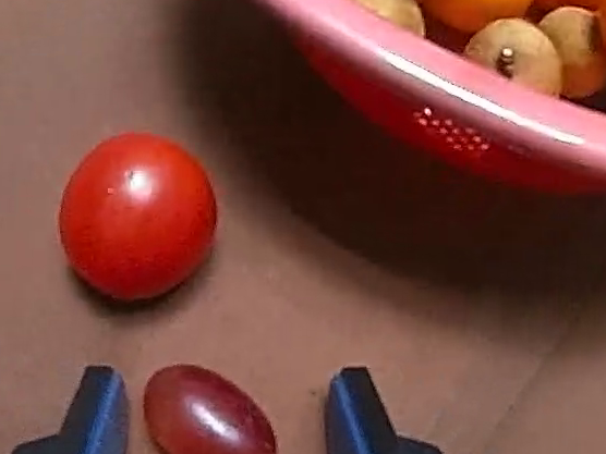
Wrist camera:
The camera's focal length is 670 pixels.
To grasp the red tomato at (140, 203), the gripper must open about 3.0 cm.
The depth of the red tomato at (140, 203) is 11.9 cm.
